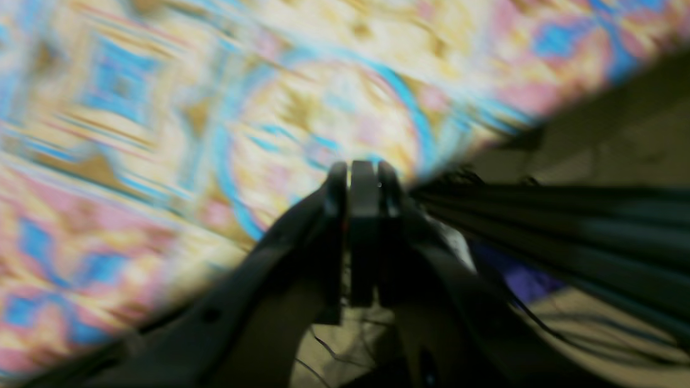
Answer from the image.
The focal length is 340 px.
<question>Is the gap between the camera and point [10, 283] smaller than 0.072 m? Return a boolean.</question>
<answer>False</answer>
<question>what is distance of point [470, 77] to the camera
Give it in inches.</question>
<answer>~5.4 in.</answer>
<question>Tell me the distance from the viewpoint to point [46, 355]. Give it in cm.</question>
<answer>~15.4 cm.</answer>
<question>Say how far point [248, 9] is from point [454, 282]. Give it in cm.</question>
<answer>~13.7 cm.</answer>
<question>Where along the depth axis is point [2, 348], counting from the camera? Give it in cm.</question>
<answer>~15.5 cm.</answer>
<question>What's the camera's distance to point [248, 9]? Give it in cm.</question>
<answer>~14.5 cm.</answer>
